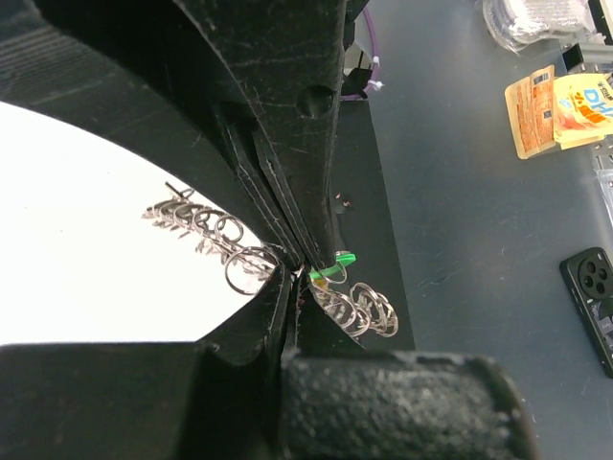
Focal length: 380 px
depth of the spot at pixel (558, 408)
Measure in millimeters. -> I'd say 474 mm.
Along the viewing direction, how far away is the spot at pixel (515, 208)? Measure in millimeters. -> About 519 mm from the camera.
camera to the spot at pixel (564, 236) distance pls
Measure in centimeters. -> Roughly 53.4 cm.
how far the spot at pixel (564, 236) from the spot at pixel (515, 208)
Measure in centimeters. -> About 9.0 cm apart.
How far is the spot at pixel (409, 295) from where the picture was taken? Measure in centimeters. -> Estimated at 44.7 cm.
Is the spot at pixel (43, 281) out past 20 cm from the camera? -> Yep
